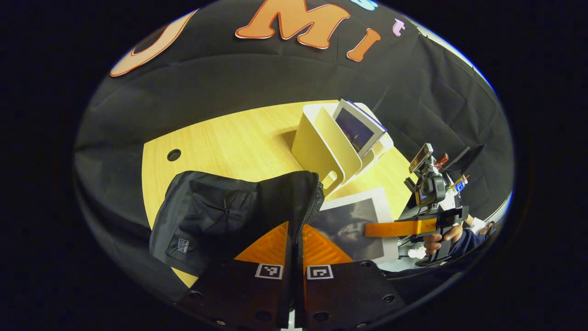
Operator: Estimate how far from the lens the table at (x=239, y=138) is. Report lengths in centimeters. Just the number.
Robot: 50.1
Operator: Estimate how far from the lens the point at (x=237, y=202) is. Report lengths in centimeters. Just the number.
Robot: 31.4
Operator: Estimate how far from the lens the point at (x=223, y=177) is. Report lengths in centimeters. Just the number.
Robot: 34.3
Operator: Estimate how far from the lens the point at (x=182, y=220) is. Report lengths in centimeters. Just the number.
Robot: 24.0
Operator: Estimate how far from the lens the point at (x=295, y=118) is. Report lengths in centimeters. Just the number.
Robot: 64.4
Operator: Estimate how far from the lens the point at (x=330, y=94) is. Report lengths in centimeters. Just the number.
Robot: 74.9
